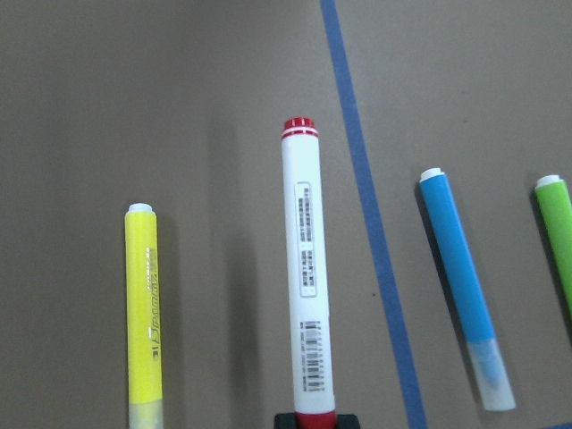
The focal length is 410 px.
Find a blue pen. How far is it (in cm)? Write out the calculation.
Pixel: (489, 370)
Edges: (431, 169), (501, 410)
Size in pixels = √((501 - 431)² + (410 - 169)²) = 251 px
True size ≈ 13.3 cm
Depth = focal length · true size / size in pixels = 410 · 13.3 / 251 = 21.7 cm
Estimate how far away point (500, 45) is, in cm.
28.4
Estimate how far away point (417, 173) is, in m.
0.25
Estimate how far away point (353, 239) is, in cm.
23.7
